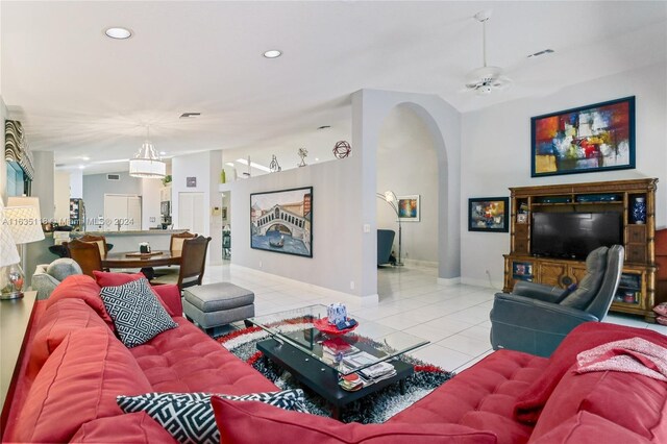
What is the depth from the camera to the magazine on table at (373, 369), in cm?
215.4
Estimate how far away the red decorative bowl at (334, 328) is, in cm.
244.1
